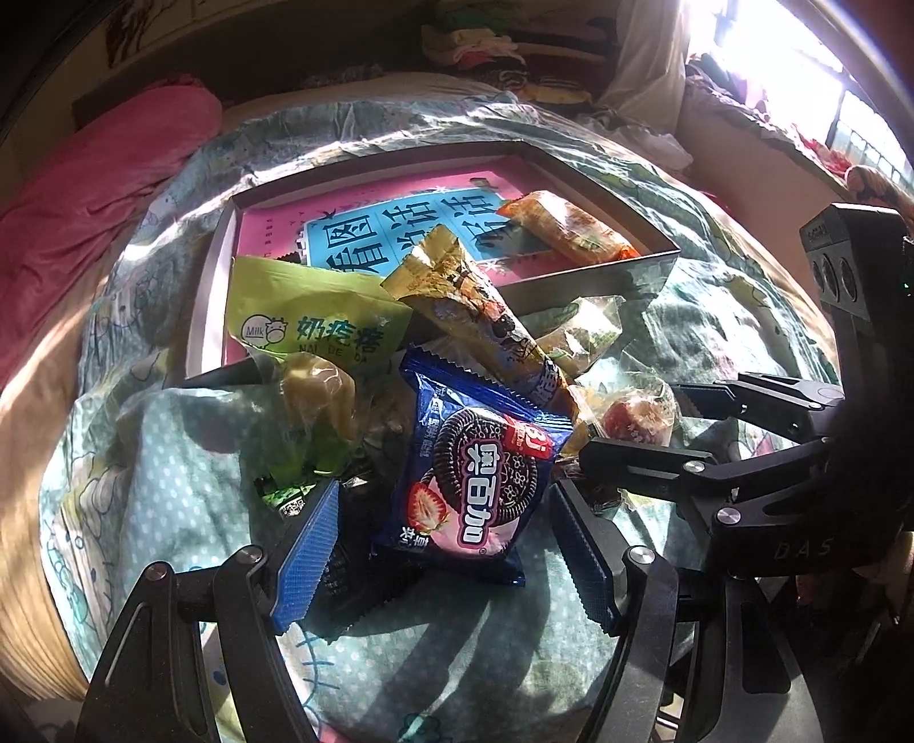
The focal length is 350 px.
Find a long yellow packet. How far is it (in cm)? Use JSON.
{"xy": [480, 319], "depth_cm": 12.7}
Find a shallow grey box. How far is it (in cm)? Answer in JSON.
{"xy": [594, 274], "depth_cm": 17.5}
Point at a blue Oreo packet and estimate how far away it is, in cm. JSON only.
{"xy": [473, 480], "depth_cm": 10.9}
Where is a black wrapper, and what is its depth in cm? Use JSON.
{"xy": [355, 565], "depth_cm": 10.7}
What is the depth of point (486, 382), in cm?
12.0
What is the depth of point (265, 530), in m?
0.126
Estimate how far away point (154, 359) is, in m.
0.154
